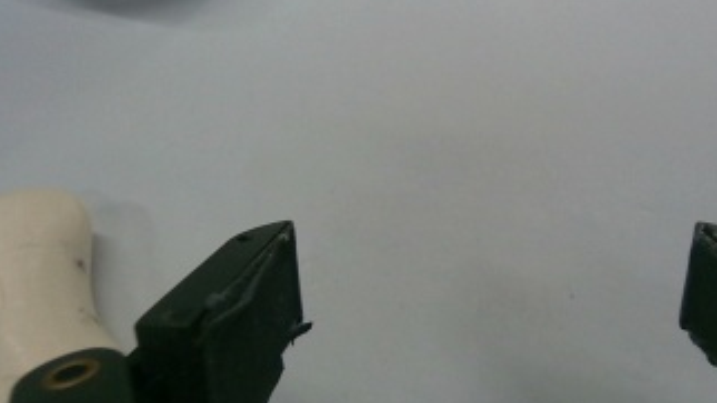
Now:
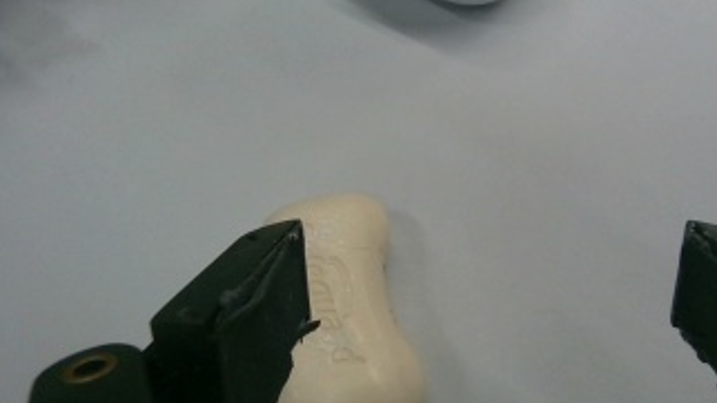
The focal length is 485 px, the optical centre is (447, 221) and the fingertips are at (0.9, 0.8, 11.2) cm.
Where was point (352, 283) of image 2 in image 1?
[5, 287]
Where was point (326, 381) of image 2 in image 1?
out of view
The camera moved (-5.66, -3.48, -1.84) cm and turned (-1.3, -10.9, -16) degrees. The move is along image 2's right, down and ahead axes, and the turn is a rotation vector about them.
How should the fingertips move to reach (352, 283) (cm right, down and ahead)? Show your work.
Match in image 1: (5, 287)
Lens distortion: small
Corrected for the turn = (5, 287) rotated by (1.3, 10.9, 16) degrees = (150, 172)
Parallax in x = 150 - 352 = -202 px
Pixels from centre = 150 - 447 = -297 px
Depth = (focal length · move right - pixels from centre · move ahead) / parallax = (485 · (-5.66) - (-297) · (-1.84)) / (-202) = (-2745.1 - 546.48) / (-202) = -3291.58 / (-202) = 16.3 cm
Right of the camera = (x - centre x) · depth / focal length = (352 - 447) · 16.3 / 485 = -3.2 cm
Down from the camera = (y - centre y) · depth / focal length = (283 - 221) · 16.3 / 485 = 2.1 cm
Offset = (right, down, depth) - fingertips = (-3.2, 2.1, 16.3) - (0.9, 0.8, 11.2) = (-4.1, 1.3, 5.1) cm
Between the fingers? no
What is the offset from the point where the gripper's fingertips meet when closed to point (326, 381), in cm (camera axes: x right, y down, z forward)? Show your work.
Match in image 1: out of view, so can't triangulate
Estimated depth ≈ 14.3 cm
Right of the camera = (x - centre x) · depth / focal length = (326 - 447) · 14.3 / 485 = -3.6 cm
Down from the camera = (y - centre y) · depth / focal length = (381 - 221) · 14.3 / 485 = 4.7 cm
Offset = (right, down, depth) - fingertips = (-3.6, 4.7, 14.3) - (0.9, 0.8, 11.2) = (-4.5, 3.9, 3.1) cm
Between the fingers? no
